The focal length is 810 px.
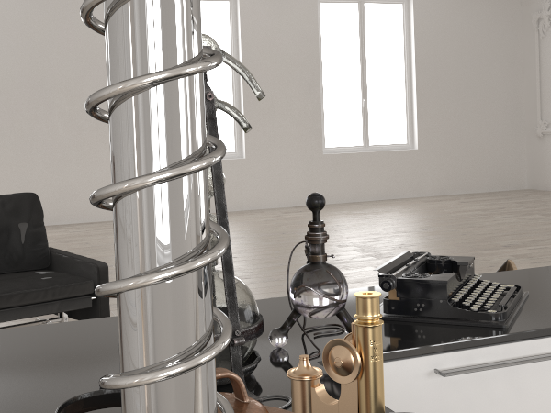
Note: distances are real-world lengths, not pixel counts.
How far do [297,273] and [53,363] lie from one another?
510mm

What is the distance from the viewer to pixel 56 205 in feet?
38.9

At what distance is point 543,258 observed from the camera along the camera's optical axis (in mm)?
7647

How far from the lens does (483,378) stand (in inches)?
66.8

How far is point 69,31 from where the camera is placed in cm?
1170

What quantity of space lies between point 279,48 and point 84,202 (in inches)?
154

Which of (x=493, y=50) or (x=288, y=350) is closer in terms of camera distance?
(x=288, y=350)

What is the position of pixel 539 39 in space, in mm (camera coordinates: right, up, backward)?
(4617, 2935, -14134)

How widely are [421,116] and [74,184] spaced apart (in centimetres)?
596

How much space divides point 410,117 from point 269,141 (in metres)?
2.68

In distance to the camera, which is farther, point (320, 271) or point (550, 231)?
point (550, 231)

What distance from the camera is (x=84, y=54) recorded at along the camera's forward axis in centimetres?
1181

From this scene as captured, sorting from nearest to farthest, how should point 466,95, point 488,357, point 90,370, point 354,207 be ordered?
1. point 90,370
2. point 488,357
3. point 354,207
4. point 466,95

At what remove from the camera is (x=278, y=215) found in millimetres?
12046

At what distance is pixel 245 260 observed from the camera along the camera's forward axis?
8.14 meters

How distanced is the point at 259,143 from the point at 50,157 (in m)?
3.25

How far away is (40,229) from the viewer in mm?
5180

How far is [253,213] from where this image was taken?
1242 centimetres

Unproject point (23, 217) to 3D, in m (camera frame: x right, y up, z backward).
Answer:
(-1.60, -0.07, -5.13)

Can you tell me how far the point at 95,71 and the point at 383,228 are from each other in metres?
4.91

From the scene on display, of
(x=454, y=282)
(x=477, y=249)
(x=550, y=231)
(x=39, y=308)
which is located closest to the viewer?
(x=454, y=282)

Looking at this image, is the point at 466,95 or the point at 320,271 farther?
the point at 466,95

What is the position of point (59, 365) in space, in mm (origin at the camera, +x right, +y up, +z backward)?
(-420, -308, -1591)
